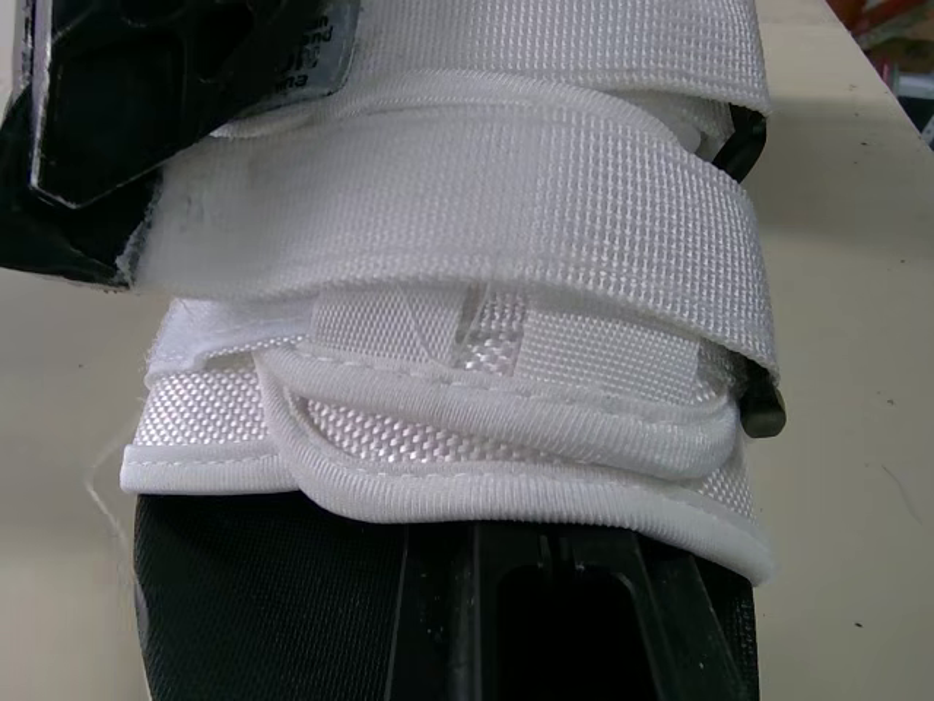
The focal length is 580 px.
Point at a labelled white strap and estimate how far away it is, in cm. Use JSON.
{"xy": [559, 189], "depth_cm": 6.6}
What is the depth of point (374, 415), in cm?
6.6
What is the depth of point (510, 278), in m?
0.062
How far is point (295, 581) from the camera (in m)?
0.074
